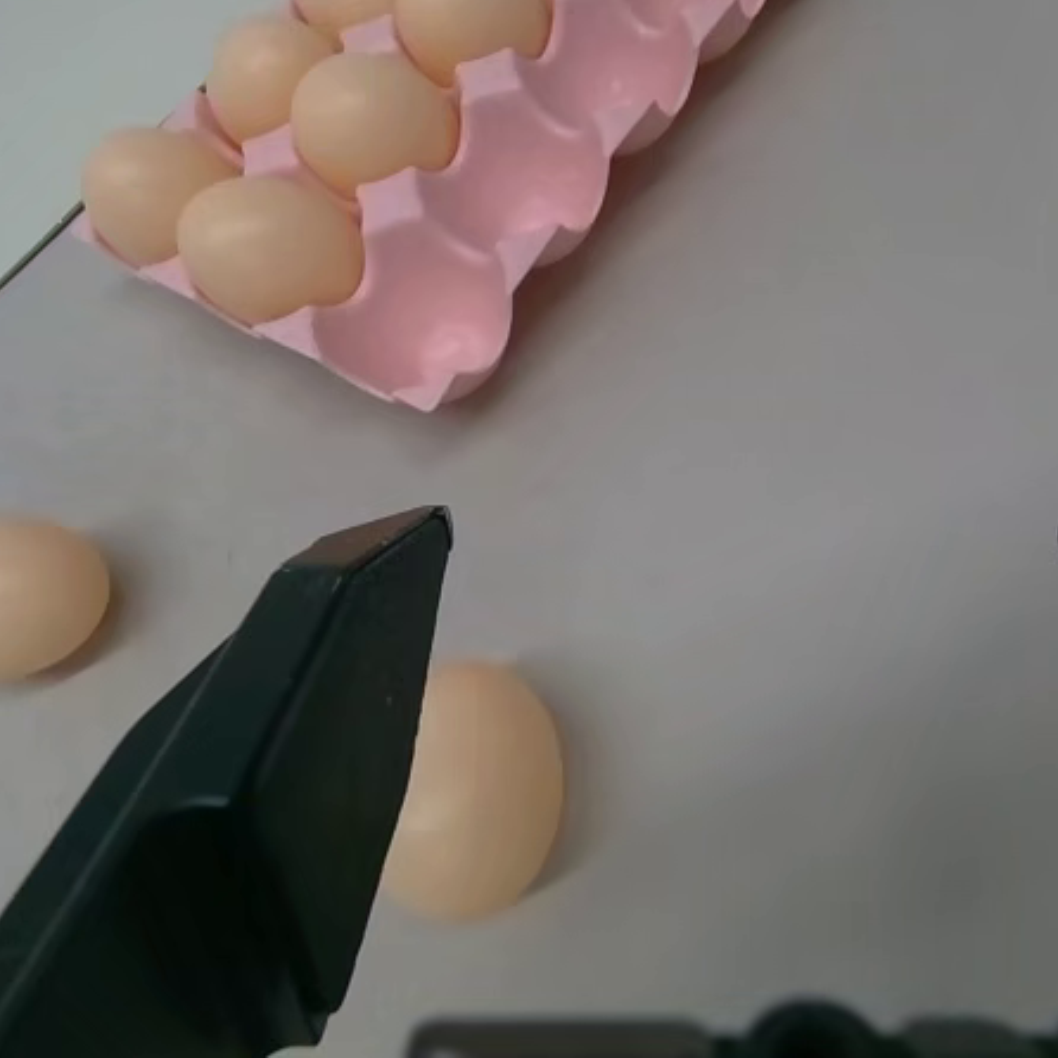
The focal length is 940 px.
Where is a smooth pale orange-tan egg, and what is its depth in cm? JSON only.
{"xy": [8, 589], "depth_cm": 20.3}
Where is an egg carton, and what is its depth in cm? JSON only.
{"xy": [456, 238], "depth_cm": 23.3}
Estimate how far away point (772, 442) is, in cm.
21.6
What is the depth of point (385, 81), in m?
0.239
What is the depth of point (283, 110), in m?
0.249
